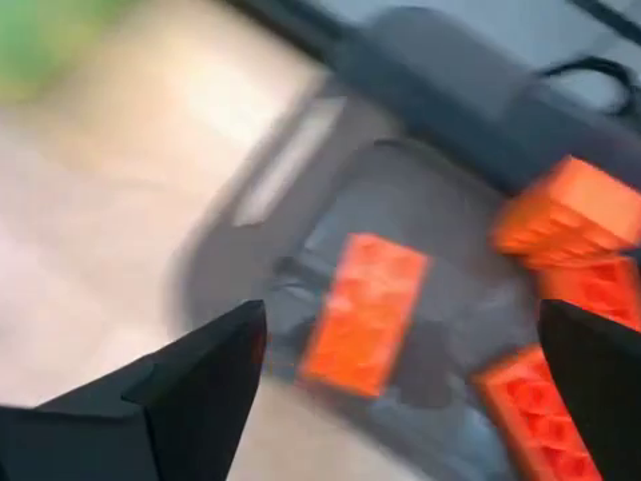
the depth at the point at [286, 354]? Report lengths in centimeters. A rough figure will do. 20 centimeters
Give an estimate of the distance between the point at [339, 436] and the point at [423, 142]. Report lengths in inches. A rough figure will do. 6 inches
